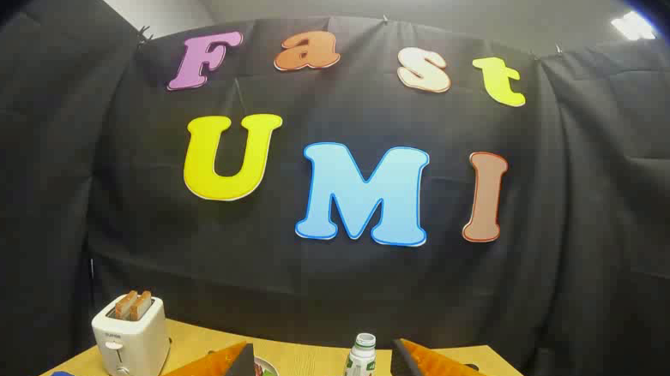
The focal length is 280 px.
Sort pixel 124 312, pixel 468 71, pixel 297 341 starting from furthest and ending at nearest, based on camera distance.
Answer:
pixel 468 71, pixel 297 341, pixel 124 312

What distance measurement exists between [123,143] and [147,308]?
2.327 feet

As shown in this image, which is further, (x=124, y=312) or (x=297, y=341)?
(x=297, y=341)

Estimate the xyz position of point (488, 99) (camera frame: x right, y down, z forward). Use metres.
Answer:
(0.503, -0.362, 0.801)

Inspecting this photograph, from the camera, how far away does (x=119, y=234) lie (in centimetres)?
76.6

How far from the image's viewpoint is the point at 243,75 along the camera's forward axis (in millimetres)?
837

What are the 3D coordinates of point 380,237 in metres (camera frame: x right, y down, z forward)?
(0.124, 0.152, 0.742)

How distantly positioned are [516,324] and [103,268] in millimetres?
1492

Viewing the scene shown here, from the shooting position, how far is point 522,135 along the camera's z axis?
0.78 m

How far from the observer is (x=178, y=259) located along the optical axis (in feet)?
2.46

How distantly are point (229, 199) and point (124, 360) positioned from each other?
0.56m

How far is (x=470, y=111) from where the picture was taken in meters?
0.79

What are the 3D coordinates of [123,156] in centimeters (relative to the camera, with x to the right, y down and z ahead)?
(-75.8, -17.4, 80.8)

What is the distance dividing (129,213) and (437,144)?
1.02m

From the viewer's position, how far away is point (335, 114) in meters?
0.80

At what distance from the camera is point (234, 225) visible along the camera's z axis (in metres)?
0.76

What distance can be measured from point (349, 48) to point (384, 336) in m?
1.05

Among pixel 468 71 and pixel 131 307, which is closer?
pixel 131 307

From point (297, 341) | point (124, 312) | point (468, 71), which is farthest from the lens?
point (468, 71)

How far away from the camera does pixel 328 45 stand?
85.4 cm

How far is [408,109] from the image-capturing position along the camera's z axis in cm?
79.9

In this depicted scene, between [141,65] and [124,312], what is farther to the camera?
[141,65]

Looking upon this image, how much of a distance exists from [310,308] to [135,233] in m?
0.65
